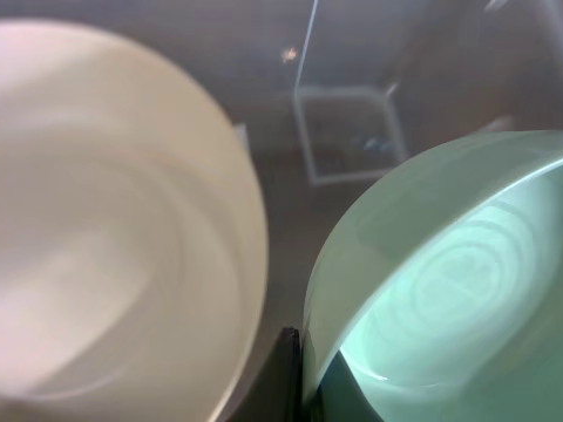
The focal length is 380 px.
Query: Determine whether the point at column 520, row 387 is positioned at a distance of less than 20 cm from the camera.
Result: Yes
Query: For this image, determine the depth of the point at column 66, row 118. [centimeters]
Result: Its depth is about 20.4 cm.
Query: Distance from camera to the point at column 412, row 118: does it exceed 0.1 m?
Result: Yes
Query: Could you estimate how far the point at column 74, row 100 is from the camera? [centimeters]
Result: About 19.8 cm.
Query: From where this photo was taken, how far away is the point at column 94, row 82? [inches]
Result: About 7.5 in from the camera.
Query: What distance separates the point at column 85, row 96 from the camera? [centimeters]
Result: Looks like 19.6 cm.
